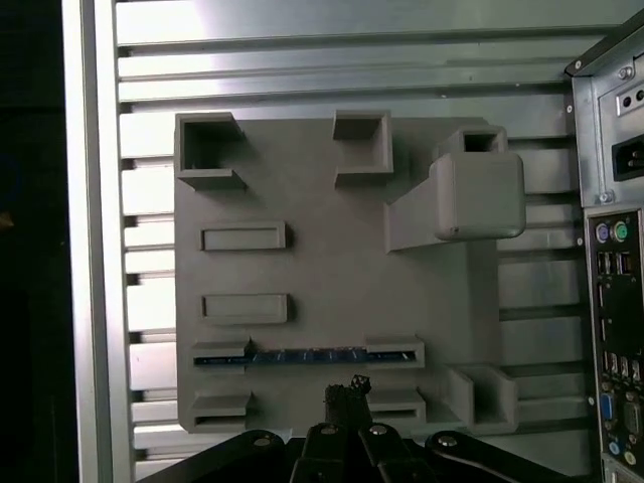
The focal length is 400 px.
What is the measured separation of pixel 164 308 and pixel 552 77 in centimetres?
31.6

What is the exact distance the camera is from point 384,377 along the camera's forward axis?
0.265 m

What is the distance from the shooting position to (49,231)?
3.416 ft

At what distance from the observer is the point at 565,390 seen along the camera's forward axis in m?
0.275

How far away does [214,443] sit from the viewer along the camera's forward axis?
10.49 inches

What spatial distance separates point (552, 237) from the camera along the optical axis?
10.95 inches

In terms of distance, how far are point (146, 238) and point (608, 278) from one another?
11.86 inches

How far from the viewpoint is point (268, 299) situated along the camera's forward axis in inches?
10.06

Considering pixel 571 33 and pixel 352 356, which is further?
pixel 571 33

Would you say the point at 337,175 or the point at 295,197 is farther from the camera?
the point at 295,197

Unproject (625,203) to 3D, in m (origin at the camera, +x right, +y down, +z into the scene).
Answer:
(0.182, -0.026, 0.236)

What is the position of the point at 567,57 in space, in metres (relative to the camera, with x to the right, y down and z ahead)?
(0.176, -0.135, 0.282)

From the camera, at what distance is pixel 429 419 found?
0.265 m

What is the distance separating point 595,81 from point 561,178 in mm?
68

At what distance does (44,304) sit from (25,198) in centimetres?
28.5

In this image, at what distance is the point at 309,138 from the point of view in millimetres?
268

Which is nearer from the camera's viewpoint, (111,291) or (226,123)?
(226,123)

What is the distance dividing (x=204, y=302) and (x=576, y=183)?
267 millimetres

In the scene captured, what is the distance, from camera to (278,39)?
27.7 centimetres

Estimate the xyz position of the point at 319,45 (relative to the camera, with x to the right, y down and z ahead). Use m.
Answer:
(-0.001, -0.141, 0.278)

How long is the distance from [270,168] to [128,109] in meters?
0.110
